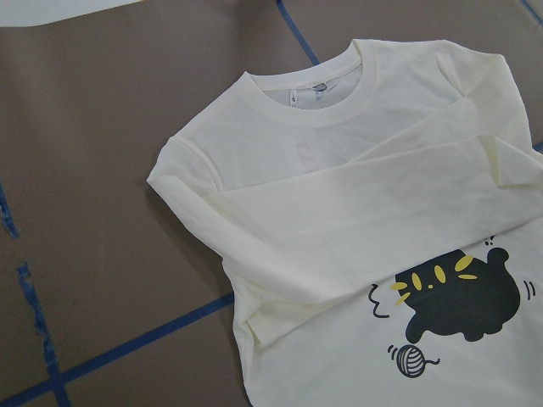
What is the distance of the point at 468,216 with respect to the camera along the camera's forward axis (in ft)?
1.525

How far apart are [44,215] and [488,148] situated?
1.722 feet

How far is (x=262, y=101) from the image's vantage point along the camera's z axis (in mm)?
484

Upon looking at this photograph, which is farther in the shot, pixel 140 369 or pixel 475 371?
pixel 475 371

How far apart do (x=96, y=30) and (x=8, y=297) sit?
32.6 cm

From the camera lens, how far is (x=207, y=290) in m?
0.393

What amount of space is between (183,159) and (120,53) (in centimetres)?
16.4

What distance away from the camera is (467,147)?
0.506 m

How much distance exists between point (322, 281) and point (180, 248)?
150 millimetres

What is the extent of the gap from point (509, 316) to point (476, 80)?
31.4 centimetres

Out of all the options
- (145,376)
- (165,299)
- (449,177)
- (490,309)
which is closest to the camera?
(145,376)

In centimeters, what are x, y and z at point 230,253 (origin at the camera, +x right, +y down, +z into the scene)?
(-4.2, 4.9, 39.9)

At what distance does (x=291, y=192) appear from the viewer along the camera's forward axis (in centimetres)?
44.6

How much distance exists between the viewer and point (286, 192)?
444 mm

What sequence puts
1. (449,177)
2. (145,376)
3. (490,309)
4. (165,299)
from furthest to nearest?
(449,177)
(490,309)
(165,299)
(145,376)

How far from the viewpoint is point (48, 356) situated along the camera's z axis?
348mm

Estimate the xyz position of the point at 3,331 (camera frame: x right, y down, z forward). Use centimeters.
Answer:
(-23.9, 11.2, 35.0)

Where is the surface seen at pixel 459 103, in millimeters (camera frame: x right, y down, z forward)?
(255, -139, 537)

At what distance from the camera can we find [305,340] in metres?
0.388

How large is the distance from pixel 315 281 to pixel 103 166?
0.836 feet

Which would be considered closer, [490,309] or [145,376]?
[145,376]

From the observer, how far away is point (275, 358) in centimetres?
37.7
